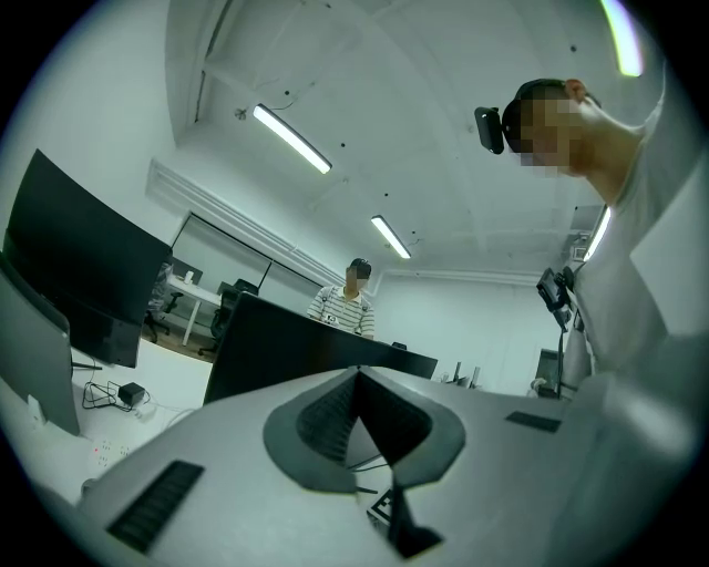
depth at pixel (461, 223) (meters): 2.64
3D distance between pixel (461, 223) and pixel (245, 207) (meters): 3.94
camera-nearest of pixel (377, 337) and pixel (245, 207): pixel (245, 207)
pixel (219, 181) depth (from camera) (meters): 2.19
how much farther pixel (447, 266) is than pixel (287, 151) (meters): 1.23
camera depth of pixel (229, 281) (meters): 2.74
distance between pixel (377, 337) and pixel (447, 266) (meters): 2.38
